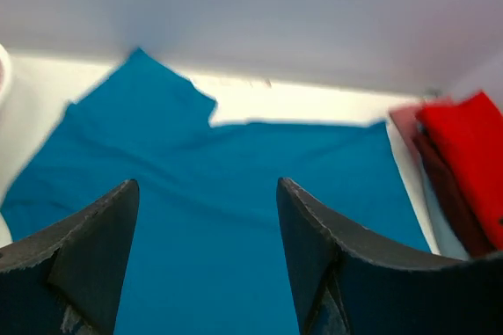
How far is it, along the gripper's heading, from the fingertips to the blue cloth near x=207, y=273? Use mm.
66 millimetres
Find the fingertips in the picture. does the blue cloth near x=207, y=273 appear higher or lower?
Lower
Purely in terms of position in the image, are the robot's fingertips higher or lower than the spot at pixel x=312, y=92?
Lower
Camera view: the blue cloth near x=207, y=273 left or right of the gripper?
Left
